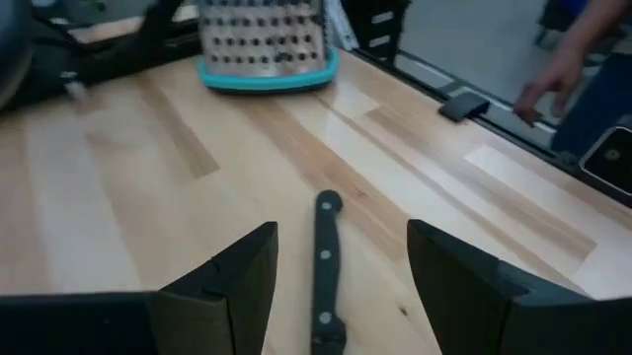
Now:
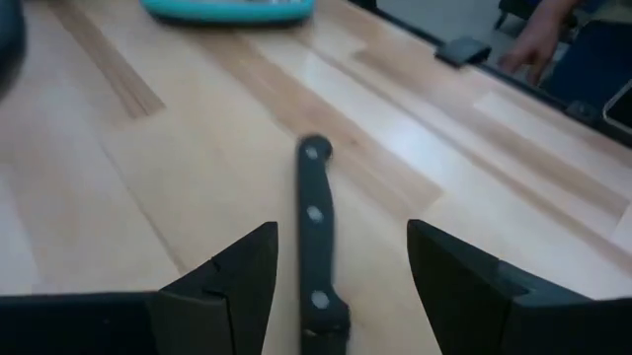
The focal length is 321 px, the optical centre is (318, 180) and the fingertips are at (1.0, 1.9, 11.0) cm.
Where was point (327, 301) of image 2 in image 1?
[329, 318]
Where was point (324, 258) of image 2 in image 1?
[331, 290]
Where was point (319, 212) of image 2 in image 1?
[329, 254]
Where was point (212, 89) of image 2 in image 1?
[253, 149]
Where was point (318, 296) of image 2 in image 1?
[324, 315]
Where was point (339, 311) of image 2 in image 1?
[338, 325]
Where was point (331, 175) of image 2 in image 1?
[340, 223]
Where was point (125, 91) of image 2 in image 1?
[190, 154]
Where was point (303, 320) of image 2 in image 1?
[314, 335]
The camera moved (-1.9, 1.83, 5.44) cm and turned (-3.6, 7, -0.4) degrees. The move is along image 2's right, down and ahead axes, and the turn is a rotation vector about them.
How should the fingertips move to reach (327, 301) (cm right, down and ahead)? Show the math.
In image 1: (329, 318)
Lens distortion: small
Corrected for the turn = (329, 318) rotated by (3.6, -7, 0.4) degrees = (289, 295)
Parallax in x = 289 - 327 = -38 px
Pixels from centre = 289 - 318 = -29 px
Depth = (focal length × move right - pixels from centre × move ahead) / parallax = (321 × (-1.9) - (-29) × 5.44) / (-38) = (-609.9 - (-157.76)) / (-38) = -452.14 / (-38) = 11.9 cm
Right of the camera = (x - centre x) × depth / focal length = (327 - 318) × 11.9 / 321 = 0.3 cm
Down from the camera = (y - centre y) × depth / focal length = (301 - 180) × 11.9 / 321 = 4.5 cm
From the fingertips = (right, down, depth) - fingertips = (0.3, 4.5, 11.9) - (1.0, 1.9, 11.0) = (-0.7, 2.6, 0.9) cm
Between the fingers? no
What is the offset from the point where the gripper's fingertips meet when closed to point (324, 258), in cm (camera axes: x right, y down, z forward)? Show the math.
In image 1: (331, 290)
Lens distortion: small
Corrected for the turn = (331, 290) rotated by (3.6, -7, 0.4) degrees = (291, 268)
Parallax in x = 291 - 324 = -33 px
Pixels from centre = 291 - 318 = -27 px
Depth = (focal length × move right - pixels from centre × move ahead) / parallax = (321 × (-1.9) - (-27) × 5.44) / (-33) = (-609.9 - (-146.88)) / (-33) = -463.02 / (-33) = 14.0 cm
Right of the camera = (x - centre x) × depth / focal length = (324 - 318) × 14.0 / 321 = 0.3 cm
Down from the camera = (y - centre y) × depth / focal length = (258 - 180) × 14.0 / 321 = 3.4 cm
From the fingertips = (right, down, depth) - fingertips = (0.3, 3.4, 14.0) - (1.0, 1.9, 11.0) = (-0.7, 1.5, 3.0) cm
Between the fingers? no
